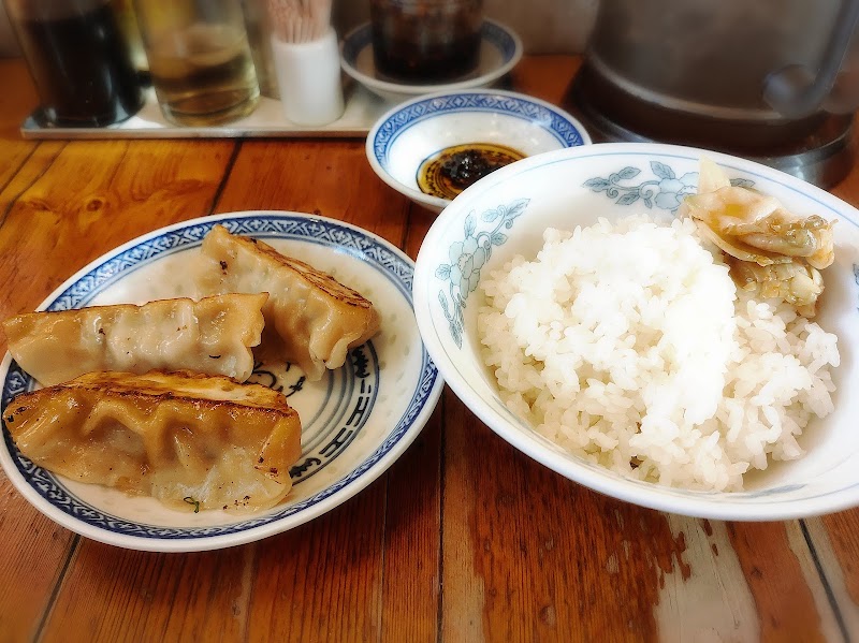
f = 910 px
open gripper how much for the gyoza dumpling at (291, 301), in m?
0.037
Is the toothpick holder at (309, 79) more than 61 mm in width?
Nope.
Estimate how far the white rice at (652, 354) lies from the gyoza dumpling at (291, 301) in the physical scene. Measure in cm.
14.1
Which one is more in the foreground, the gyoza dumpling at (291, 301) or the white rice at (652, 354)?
white rice
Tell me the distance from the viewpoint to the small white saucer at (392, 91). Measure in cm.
47.1
